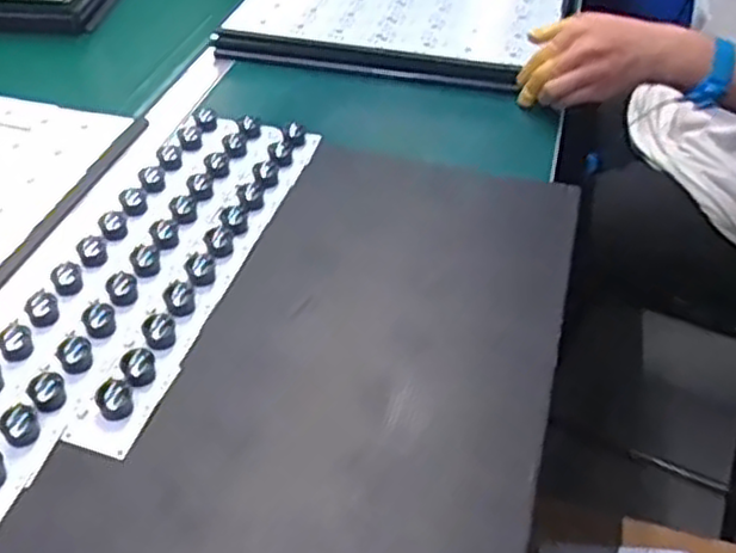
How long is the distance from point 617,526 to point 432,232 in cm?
65.1

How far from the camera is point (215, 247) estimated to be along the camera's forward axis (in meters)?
0.611

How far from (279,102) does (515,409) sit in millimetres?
433

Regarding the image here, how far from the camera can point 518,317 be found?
59.9 centimetres

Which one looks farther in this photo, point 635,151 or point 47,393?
point 635,151

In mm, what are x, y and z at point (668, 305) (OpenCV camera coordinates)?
(383, 35, 1109)

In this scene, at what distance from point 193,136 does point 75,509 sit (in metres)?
0.367

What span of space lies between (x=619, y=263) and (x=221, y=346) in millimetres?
642

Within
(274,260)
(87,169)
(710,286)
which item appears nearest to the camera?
(274,260)

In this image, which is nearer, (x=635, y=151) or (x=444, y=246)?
(x=444, y=246)

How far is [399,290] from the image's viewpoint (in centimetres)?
62.6

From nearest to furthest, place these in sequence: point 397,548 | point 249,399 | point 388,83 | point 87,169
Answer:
1. point 397,548
2. point 249,399
3. point 87,169
4. point 388,83

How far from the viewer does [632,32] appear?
754 mm

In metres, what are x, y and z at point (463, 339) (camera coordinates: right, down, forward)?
(0.065, 0.043, 0.587)

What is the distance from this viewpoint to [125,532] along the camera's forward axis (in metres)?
0.459

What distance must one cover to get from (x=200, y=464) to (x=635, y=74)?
533 millimetres

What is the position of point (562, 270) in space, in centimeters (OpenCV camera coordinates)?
(14.1, -0.5, 62.1)

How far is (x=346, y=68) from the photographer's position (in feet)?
2.769

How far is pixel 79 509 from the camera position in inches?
18.32

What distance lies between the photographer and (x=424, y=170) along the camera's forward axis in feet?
2.404

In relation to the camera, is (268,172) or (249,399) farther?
(268,172)

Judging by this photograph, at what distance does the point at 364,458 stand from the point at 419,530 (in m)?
0.056

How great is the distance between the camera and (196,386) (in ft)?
1.744
